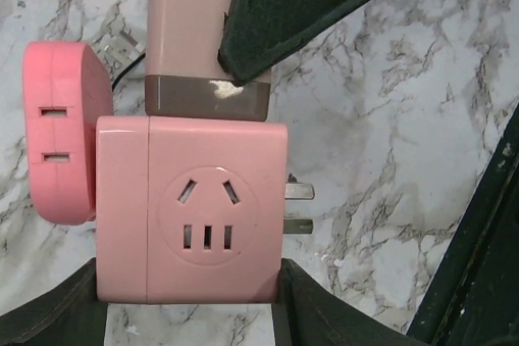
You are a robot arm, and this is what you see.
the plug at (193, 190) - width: 0.057 meters
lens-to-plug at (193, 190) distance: 0.121 meters
